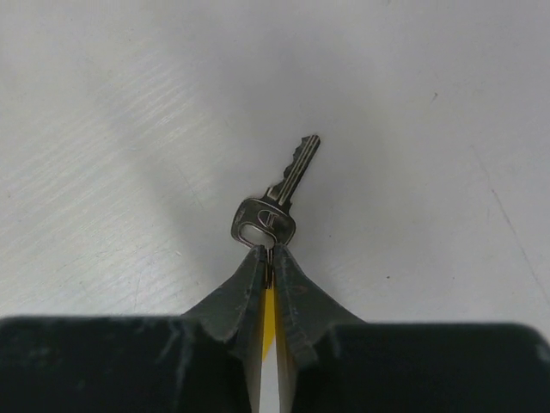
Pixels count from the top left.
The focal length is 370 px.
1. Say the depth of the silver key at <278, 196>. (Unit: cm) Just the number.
15
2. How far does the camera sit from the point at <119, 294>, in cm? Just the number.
15
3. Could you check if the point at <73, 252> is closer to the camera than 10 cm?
no
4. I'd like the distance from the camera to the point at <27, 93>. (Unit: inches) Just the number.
5
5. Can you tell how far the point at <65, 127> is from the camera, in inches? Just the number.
6
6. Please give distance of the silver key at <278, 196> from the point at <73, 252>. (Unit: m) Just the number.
0.09
